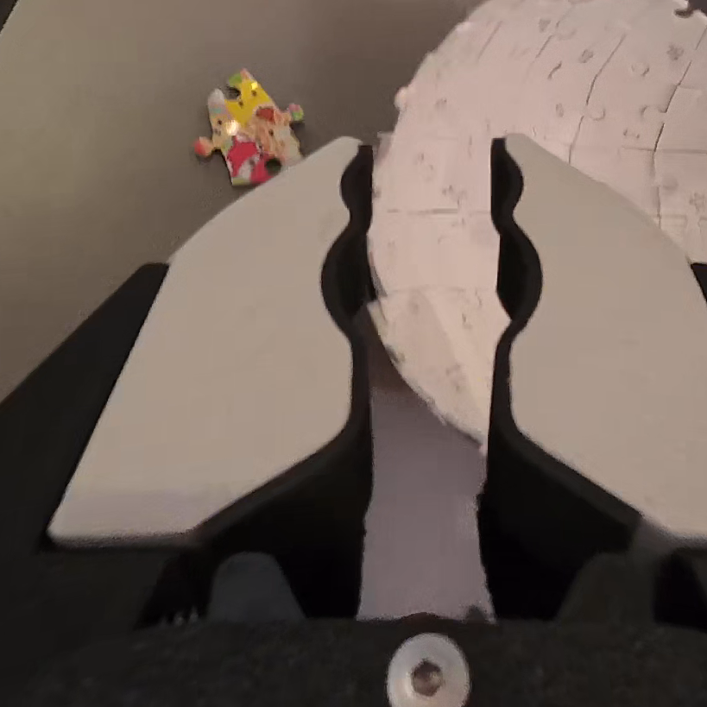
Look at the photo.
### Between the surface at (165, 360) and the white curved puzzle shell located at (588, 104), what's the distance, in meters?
0.155 m

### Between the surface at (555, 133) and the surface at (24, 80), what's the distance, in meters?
0.152 m

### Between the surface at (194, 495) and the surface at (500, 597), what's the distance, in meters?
0.191 m

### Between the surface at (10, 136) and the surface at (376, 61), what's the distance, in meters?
0.113 m

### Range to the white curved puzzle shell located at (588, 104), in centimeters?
18.7 cm

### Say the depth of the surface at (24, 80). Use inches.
7.7 in

